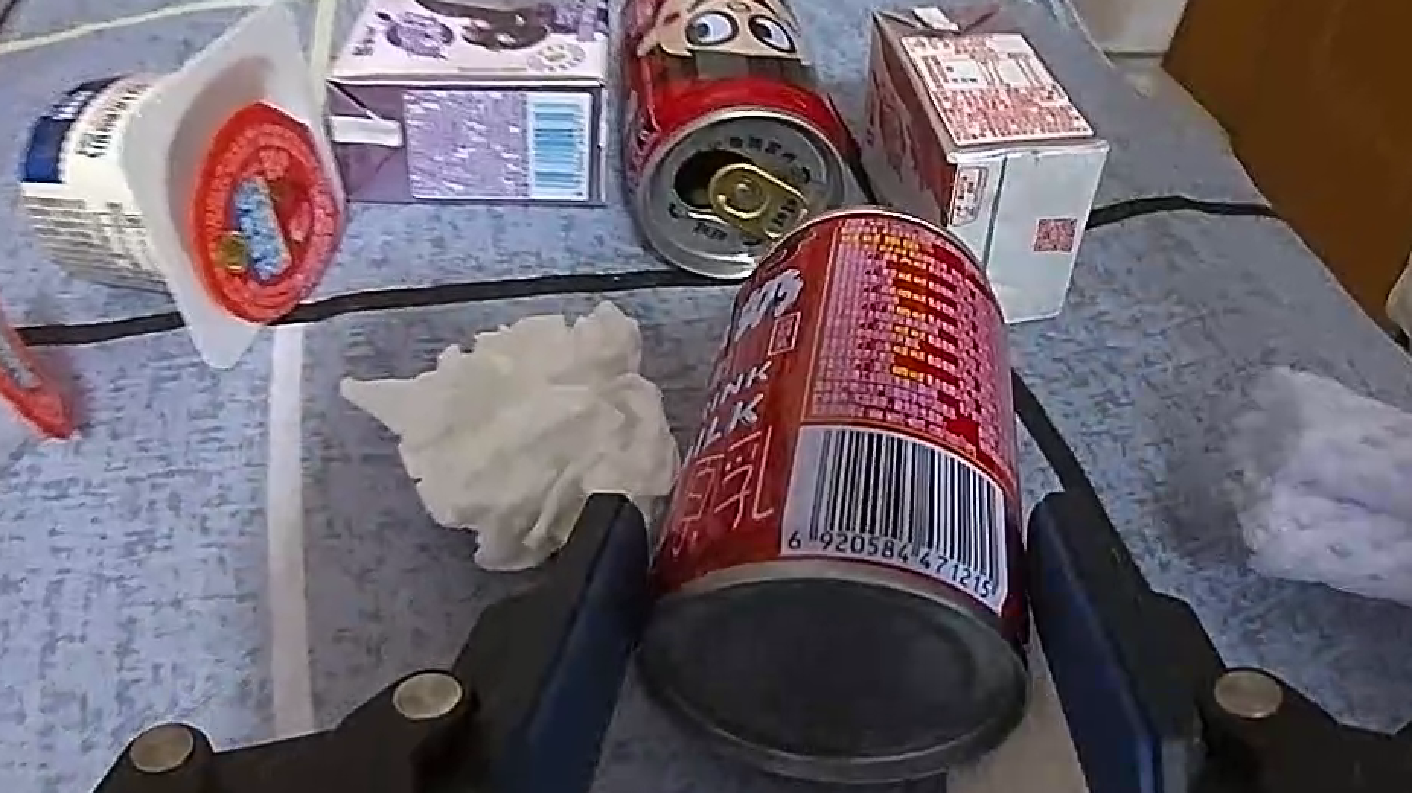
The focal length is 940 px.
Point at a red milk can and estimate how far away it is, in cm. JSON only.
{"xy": [853, 469], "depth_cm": 11.1}
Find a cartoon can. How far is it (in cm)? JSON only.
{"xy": [731, 134], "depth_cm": 20.2}
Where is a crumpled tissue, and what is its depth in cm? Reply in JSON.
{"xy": [533, 423], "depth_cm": 14.6}
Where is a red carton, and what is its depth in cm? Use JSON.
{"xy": [990, 149], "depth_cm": 19.2}
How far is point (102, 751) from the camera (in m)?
0.103
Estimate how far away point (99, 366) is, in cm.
16.0
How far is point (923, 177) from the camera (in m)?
0.212
